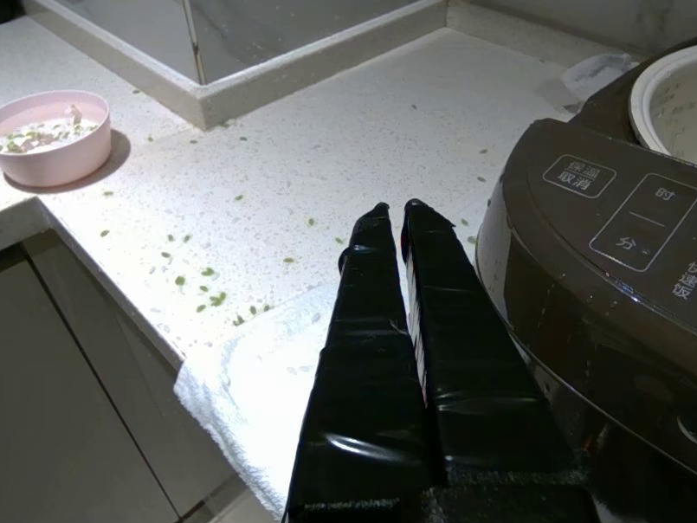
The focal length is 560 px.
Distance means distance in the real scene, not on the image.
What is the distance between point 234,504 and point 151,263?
0.800m

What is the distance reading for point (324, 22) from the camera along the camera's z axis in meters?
0.665

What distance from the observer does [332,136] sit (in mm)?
592

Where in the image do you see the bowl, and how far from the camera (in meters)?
(42,136), 0.550 meters

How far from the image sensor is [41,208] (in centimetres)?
53.4

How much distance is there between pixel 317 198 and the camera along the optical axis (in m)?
0.515

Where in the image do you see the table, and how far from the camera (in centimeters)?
[324, 146], 57.8 centimeters

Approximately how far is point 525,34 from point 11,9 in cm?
74.5

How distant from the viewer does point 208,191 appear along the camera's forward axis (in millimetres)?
528

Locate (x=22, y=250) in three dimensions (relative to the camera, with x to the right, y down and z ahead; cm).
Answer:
(-32.1, -1.1, 56.0)

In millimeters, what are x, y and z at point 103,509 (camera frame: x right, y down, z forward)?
(-366, 372, 858)

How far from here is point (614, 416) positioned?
0.183m

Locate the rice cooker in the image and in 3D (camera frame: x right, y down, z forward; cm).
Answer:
(689, 276), at (10.7, 0.5, 17.2)

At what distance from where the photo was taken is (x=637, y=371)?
16.9 centimetres

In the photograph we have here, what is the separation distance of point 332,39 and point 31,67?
393 millimetres

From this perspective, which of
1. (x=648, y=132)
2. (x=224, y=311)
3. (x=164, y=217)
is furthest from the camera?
(x=164, y=217)

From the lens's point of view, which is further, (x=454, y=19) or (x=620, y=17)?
(x=454, y=19)

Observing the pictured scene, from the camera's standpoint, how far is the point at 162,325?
1.360 ft

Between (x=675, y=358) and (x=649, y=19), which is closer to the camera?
(x=675, y=358)

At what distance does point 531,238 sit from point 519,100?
49.9cm
